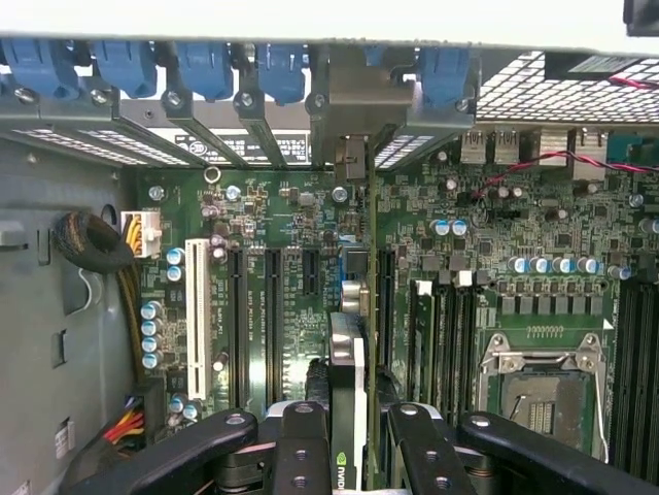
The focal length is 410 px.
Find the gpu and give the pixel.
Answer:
[349,356]

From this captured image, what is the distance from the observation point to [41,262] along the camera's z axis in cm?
15.5

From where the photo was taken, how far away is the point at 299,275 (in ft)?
0.745

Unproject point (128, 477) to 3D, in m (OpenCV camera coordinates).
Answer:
(-0.039, 0.044, 0.078)

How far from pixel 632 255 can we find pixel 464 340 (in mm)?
110

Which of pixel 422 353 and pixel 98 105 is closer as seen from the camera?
pixel 98 105

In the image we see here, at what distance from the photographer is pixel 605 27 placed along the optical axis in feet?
0.249

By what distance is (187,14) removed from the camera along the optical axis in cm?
7.3

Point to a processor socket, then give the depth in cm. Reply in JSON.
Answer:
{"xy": [540, 387], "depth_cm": 23.5}

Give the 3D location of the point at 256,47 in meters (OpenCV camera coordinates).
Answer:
(-0.018, -0.051, 0.100)

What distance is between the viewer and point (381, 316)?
22.8 cm

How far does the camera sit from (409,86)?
112 mm

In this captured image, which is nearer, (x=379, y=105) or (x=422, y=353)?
(x=379, y=105)

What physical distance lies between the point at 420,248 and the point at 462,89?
5.14 inches

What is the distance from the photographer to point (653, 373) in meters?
0.238

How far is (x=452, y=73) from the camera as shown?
3.97 inches

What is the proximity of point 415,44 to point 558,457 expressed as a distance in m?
0.087

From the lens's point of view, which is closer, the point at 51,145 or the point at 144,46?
the point at 144,46

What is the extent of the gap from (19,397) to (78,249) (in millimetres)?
57
